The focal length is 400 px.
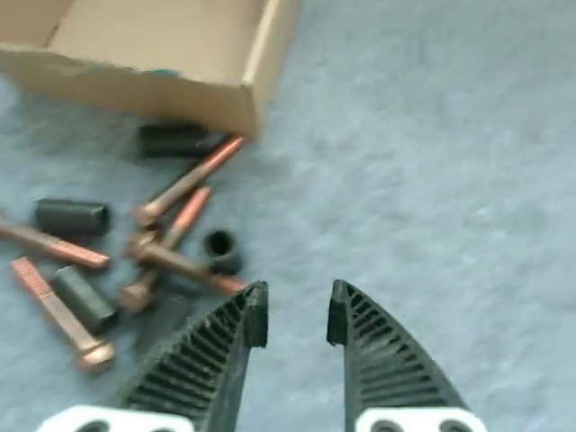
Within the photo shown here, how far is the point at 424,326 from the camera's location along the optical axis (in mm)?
208

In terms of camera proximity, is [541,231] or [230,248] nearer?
[230,248]

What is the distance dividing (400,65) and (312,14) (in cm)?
6.8

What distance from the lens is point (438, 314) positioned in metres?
0.209

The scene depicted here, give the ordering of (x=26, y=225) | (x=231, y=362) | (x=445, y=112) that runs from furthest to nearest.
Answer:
(x=445, y=112) → (x=26, y=225) → (x=231, y=362)

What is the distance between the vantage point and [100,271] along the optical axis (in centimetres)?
21.4

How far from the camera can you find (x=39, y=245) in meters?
0.209

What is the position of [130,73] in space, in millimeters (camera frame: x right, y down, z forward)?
(-81, -69, 196)

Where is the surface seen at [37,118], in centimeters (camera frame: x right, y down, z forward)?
(-15.4, -5.8, 24.0)

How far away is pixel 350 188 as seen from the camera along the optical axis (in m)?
0.230

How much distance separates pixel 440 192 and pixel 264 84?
11.5 cm

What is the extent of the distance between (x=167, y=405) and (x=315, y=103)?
202mm

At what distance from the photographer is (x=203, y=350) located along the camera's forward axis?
97 mm

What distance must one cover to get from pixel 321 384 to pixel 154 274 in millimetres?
100

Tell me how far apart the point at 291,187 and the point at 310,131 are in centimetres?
3.8

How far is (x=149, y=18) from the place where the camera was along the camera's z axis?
0.264m

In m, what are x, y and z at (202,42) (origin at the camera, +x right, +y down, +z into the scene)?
(-0.060, -0.111, 0.259)

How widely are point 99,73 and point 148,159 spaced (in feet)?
0.171

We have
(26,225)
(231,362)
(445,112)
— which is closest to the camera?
(231,362)

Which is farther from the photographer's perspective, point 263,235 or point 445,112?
point 445,112

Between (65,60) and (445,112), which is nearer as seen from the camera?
(65,60)

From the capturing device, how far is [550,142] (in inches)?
9.56

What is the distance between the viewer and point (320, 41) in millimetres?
263
